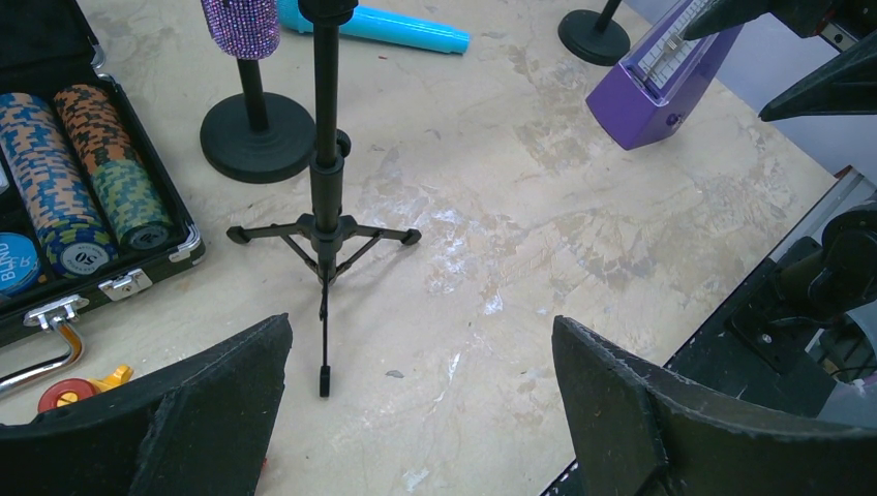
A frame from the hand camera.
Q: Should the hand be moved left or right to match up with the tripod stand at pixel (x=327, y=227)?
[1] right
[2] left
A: 2
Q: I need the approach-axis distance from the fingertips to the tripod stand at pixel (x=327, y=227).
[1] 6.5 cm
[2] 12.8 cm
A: 2
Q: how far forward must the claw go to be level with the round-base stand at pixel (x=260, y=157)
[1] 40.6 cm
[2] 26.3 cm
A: 2
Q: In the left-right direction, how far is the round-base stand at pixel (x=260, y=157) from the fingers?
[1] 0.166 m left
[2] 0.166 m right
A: 1
